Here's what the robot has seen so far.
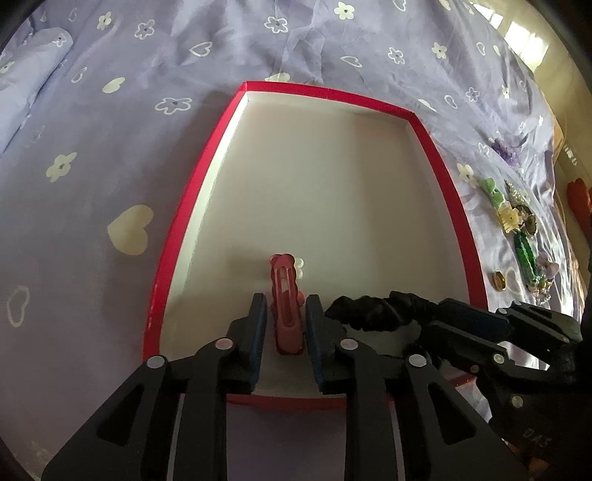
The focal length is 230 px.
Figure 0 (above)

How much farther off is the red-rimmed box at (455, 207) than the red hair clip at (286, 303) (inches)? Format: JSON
{"estimate_in": 1.4}
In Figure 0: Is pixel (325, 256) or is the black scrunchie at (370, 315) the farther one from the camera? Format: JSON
{"estimate": "pixel (325, 256)"}
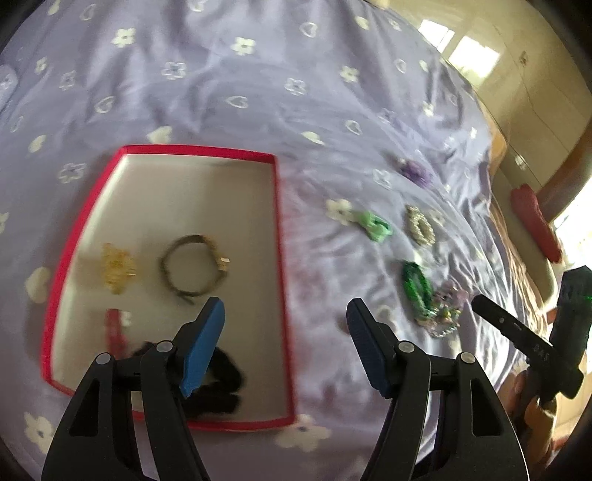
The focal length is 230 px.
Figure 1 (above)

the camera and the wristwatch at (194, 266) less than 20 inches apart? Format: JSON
{"estimate": true}
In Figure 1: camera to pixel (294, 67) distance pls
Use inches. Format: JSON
{"estimate_in": 14.8}
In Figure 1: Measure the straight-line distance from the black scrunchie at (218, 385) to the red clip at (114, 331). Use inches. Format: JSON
{"estimate_in": 3.8}
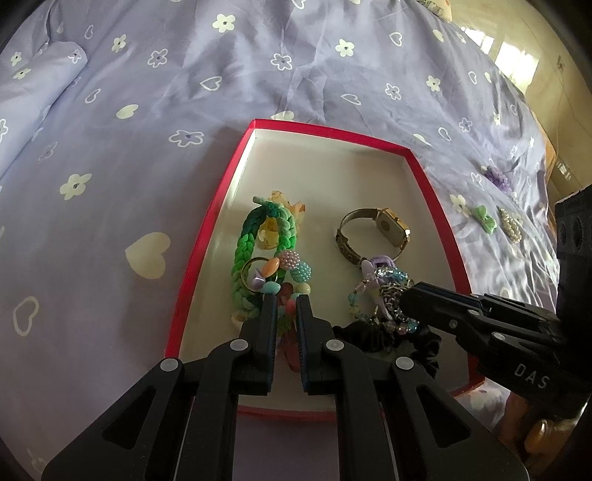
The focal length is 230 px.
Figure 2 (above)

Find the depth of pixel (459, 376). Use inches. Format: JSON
{"estimate_in": 4.6}
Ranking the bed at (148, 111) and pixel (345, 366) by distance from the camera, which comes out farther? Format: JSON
{"estimate": "bed at (148, 111)"}
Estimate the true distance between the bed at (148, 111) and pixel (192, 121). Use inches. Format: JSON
{"estimate_in": 3.4}
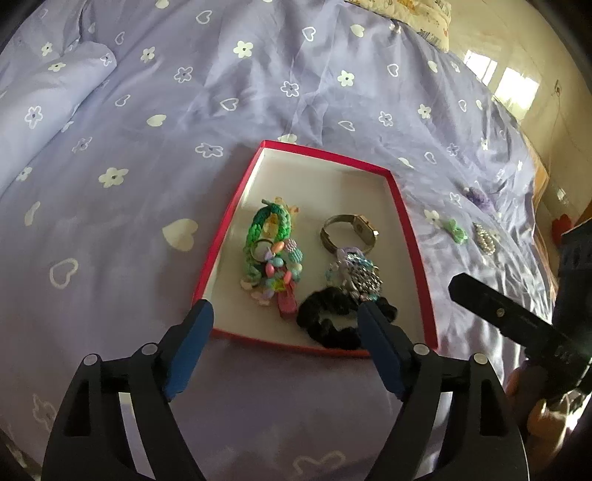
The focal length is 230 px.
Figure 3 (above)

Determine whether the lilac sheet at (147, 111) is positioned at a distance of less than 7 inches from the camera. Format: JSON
{"estimate": false}
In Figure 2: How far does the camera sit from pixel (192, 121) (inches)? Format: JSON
{"estimate_in": 9.9}
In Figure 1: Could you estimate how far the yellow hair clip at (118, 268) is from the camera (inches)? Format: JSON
{"estimate_in": 6.2}
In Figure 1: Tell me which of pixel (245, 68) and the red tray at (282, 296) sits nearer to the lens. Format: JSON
{"estimate": "red tray at (282, 296)"}
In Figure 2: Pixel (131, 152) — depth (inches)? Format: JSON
{"estimate_in": 8.0}
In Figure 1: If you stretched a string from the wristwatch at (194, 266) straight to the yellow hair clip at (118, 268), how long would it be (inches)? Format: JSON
{"estimate_in": 2.9}
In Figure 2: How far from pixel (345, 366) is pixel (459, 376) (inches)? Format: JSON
{"estimate_in": 5.5}
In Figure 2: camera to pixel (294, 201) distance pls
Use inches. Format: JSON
{"estimate_in": 8.3}
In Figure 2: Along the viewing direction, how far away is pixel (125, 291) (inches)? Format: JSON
{"estimate_in": 5.1}
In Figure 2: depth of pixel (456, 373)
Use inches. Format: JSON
{"estimate_in": 4.6}
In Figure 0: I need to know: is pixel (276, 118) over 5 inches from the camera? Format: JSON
{"estimate": true}
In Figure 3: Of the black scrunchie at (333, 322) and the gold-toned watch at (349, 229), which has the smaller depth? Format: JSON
{"estimate": "black scrunchie"}
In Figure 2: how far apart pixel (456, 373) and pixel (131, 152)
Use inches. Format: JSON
{"estimate_in": 15.0}
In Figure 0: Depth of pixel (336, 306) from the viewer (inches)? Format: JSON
{"estimate_in": 4.7}
